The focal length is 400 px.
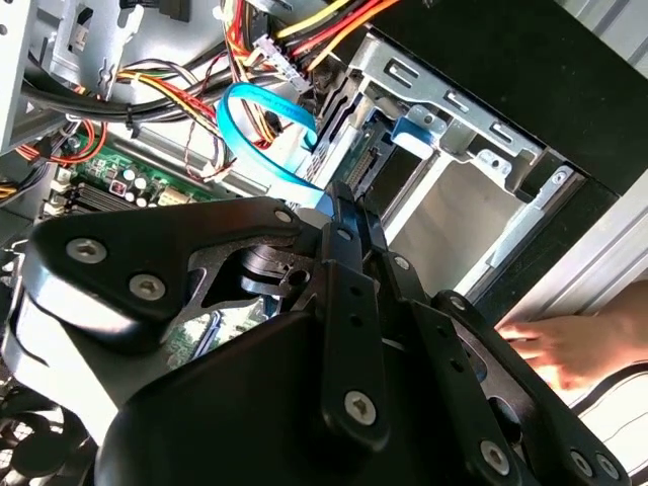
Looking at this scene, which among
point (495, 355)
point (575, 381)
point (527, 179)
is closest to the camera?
point (495, 355)

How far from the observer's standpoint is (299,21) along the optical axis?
0.406 ft

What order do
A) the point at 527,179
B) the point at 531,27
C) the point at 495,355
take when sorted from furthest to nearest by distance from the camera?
the point at 527,179 > the point at 531,27 > the point at 495,355

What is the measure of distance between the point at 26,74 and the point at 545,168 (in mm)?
233

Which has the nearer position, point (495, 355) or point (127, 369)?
point (127, 369)

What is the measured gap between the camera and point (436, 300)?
0.122m

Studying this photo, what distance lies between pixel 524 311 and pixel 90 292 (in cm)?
43.7

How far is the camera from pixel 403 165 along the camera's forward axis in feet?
0.556

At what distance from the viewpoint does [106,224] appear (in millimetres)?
80

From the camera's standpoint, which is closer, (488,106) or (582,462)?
(582,462)

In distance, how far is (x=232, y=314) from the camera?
37.2 centimetres

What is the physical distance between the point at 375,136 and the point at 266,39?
0.062m

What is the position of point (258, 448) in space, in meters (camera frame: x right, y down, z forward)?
(-0.010, 0.031, 0.059)

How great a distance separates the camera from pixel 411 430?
0.074 meters

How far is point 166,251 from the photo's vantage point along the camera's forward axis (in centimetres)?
8.2

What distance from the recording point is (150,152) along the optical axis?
0.995 feet

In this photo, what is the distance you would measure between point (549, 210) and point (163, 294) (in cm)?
15.5

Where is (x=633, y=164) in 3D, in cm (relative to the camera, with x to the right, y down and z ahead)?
(12.0, -3.0, 15.2)

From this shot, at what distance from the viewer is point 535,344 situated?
0.398 metres

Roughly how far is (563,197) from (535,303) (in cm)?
29.3

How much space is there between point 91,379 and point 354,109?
0.541ft

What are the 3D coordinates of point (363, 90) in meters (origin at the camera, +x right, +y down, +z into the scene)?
(0.019, -0.070, 0.185)

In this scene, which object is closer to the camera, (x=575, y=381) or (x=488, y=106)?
(x=488, y=106)
